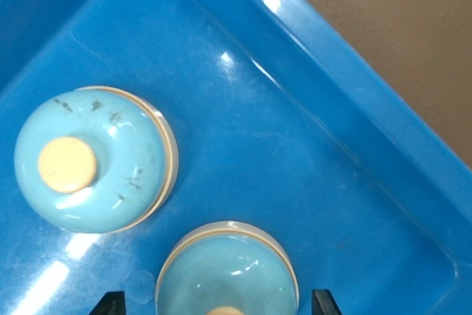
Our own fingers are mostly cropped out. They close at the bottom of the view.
**Question:** Which way, up or down in the wrist camera picture, should the jaws move so they point straight at the tray at column 301, row 147?
a) up b) down
**Answer:** a

**Question:** The tray at column 301, row 147, left of the hand or right of it?
a) right b) left
**Answer:** a

**Question:** How much reach is still needed along the approach axis to get level with the tray at column 301, row 147, in mm? No need to be exact.
**Answer:** 15 millimeters

